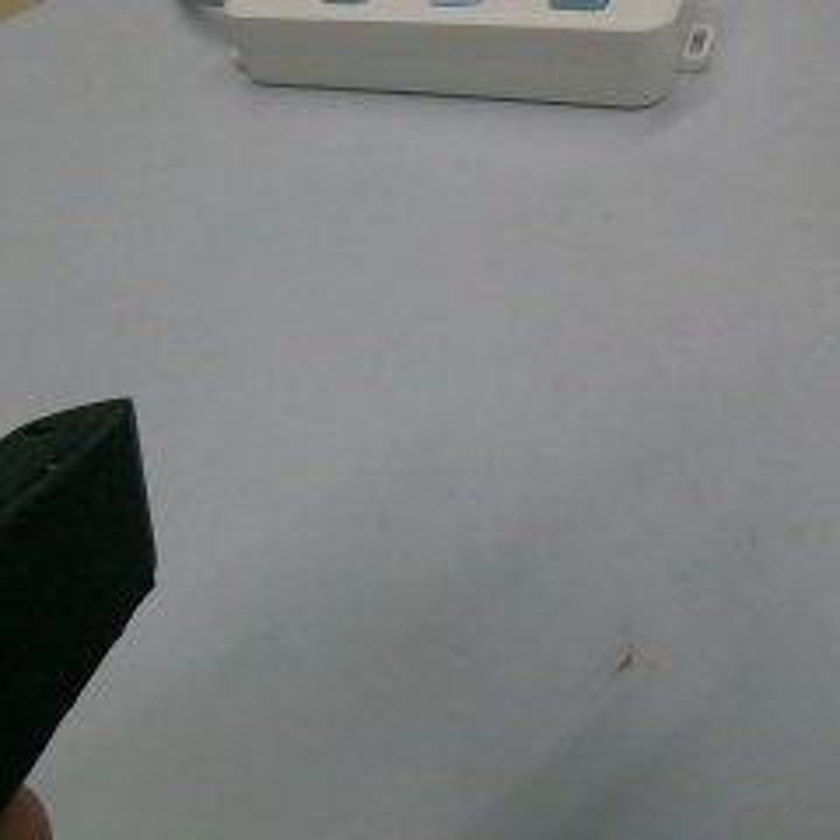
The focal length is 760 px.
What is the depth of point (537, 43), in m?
0.24
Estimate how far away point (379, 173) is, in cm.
25.5
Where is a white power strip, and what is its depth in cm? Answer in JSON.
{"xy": [558, 50], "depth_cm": 24.4}
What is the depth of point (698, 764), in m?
0.14
